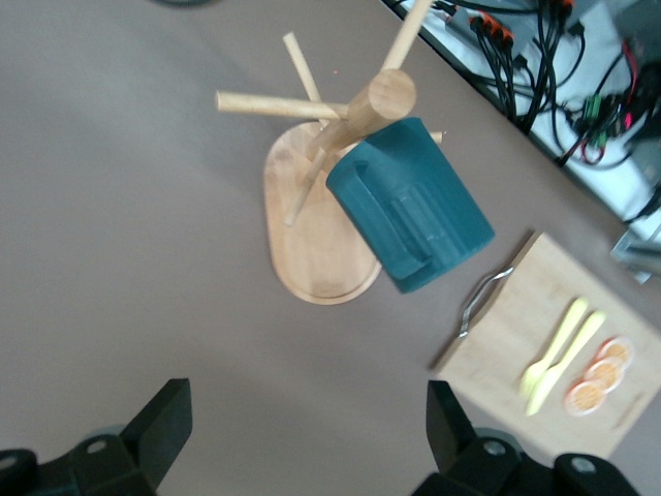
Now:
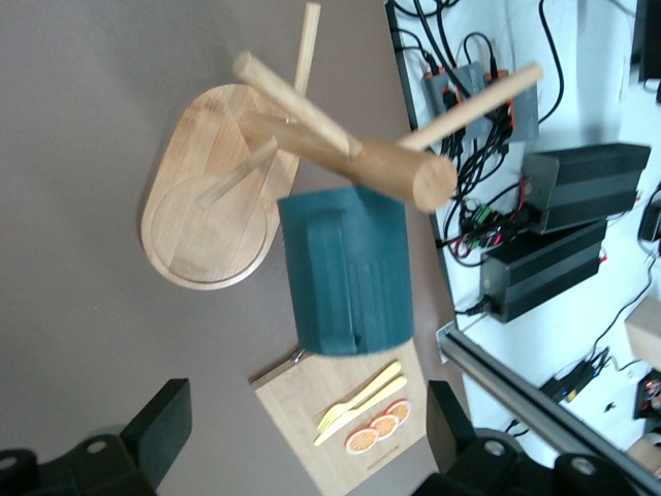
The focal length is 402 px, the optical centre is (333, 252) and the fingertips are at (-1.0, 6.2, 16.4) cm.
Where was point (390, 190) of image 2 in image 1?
[374, 123]
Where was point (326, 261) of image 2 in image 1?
[361, 206]
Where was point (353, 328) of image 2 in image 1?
[413, 249]
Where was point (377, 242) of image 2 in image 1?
[406, 171]
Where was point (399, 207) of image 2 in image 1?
[413, 134]
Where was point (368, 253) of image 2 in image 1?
[402, 184]
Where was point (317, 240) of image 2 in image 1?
[345, 193]
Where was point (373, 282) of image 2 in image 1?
[419, 204]
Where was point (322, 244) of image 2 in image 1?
[350, 194]
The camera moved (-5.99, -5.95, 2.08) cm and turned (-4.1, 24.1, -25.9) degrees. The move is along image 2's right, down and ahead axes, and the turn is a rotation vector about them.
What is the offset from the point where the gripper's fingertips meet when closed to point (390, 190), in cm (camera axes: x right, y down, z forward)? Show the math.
In image 1: (374, 123)
Lens distortion: small
With the camera's turn undone = (374, 123) rotated by (4.1, -24.1, 25.9) degrees = (268, 82)
Disparity in x = 268 - 390 = -122 px
Pixels from centre = 268 - 333 = -65 px
Depth = (focal length * move right - pixels from centre * move ahead) / disparity = (402 * (-5.99) - (-65) * 2.08) / (-122) = (-2407.98 - (-135.2)) / (-122) = -2272.78 / (-122) = 18.6 cm
Right of the camera = (x - centre x) * depth / focal length = (390 - 333) * 18.6 / 402 = 2.6 cm
Down from the camera = (y - centre y) * depth / focal length = (190 - 252) * 18.6 / 402 = -2.9 cm
From the fingertips = (right, down, depth) - fingertips = (2.6, -2.9, 18.6) - (-1.0, 6.2, 16.4) = (3.6, -9.1, 2.2) cm
Between the fingers? no
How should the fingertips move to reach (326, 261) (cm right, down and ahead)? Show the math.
In image 1: (361, 206)
Lens distortion: small
With the camera's turn undone = (361, 206) rotated by (4.1, -24.1, 25.9) degrees = (217, 153)
Disparity in x = 217 - 326 = -109 px
Pixels from centre = 217 - 333 = -116 px
Depth = (focal length * move right - pixels from centre * move ahead) / disparity = (402 * (-5.99) - (-116) * 2.08) / (-109) = (-2407.98 - (-241.28)) / (-109) = -2166.7 / (-109) = 19.9 cm
Right of the camera = (x - centre x) * depth / focal length = (326 - 333) * 19.9 / 402 = -0.3 cm
Down from the camera = (y - centre y) * depth / focal length = (261 - 252) * 19.9 / 402 = 0.4 cm
From the fingertips = (right, down, depth) - fingertips = (-0.3, 0.4, 19.9) - (-1.0, 6.2, 16.4) = (0.7, -5.8, 3.5) cm
Between the fingers? no
